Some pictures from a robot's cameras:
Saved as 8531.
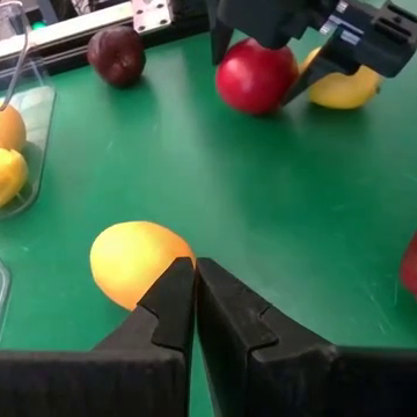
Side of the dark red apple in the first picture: left.
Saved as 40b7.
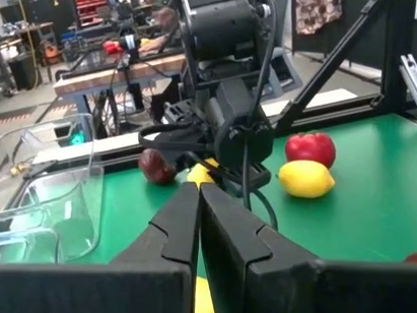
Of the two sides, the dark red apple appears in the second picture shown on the right.
